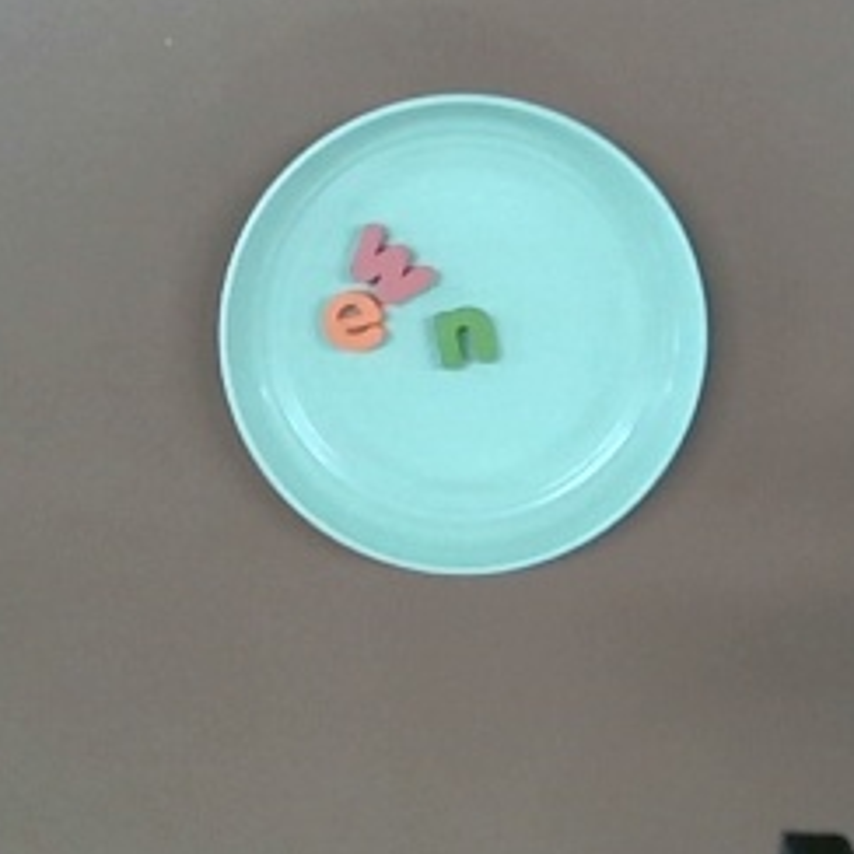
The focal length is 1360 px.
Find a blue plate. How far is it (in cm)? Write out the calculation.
Pixel: (446, 460)
Edges: (222, 334), (705, 334)
Size in pixels = 705 - 222 = 483 px
Real size ~ 19.7 cm
Depth = focal length * real size / size in pixels = 1360 * 19.7 / 483 = 55.5 cm
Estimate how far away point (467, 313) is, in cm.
56.8
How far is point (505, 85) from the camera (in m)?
0.558
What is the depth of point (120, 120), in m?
0.562
